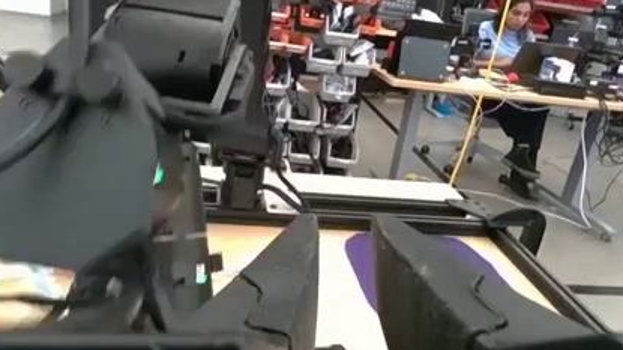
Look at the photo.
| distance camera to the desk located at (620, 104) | 249.0 cm |
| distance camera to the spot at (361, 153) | 330.4 cm |
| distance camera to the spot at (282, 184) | 68.3 cm |
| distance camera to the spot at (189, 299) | 22.7 cm |
